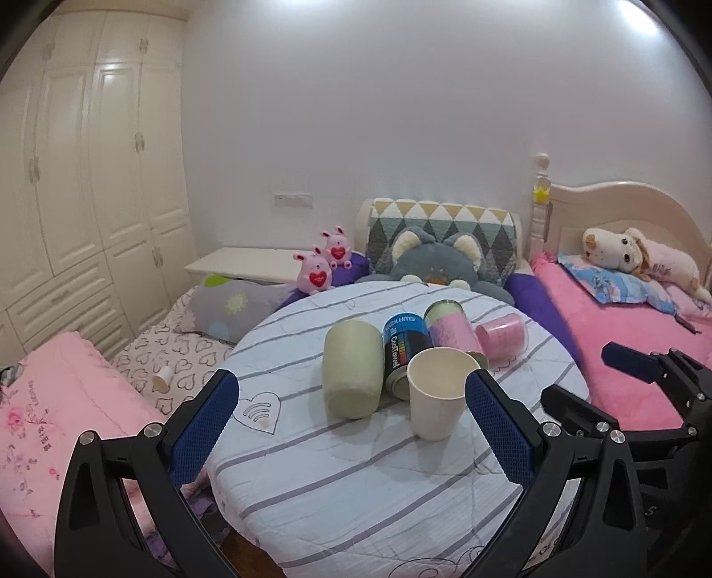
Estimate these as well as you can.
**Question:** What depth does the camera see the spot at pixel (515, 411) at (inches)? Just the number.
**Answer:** 2.9

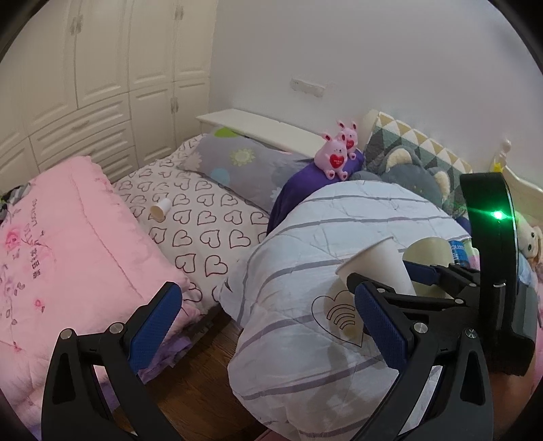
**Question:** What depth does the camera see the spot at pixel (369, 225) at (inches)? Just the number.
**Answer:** 12.2

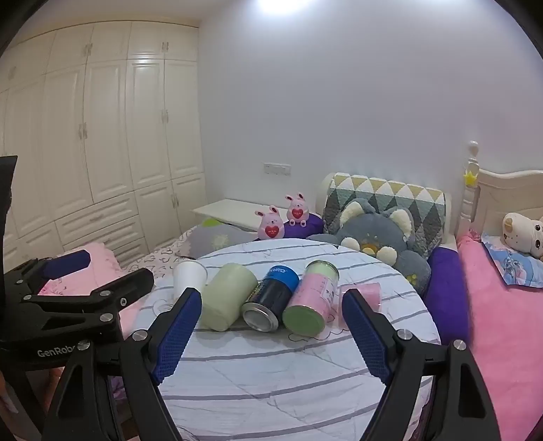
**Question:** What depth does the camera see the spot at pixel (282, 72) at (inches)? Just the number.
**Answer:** 49.9

